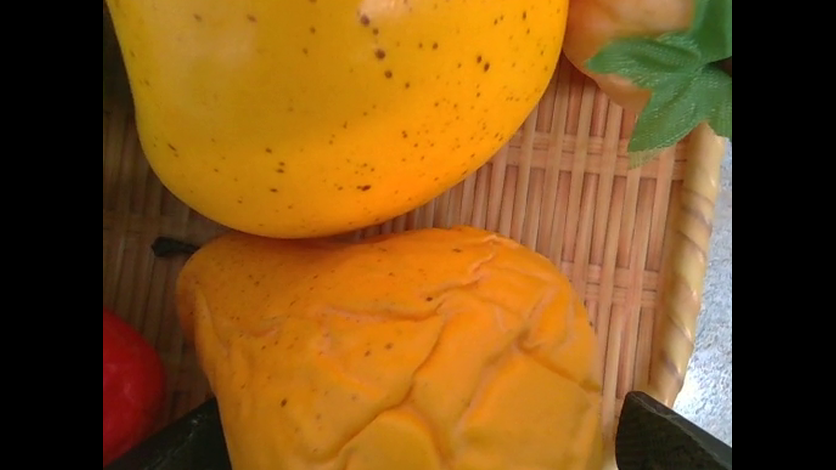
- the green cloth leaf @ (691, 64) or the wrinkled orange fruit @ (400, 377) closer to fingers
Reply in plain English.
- The wrinkled orange fruit is the nearer one.
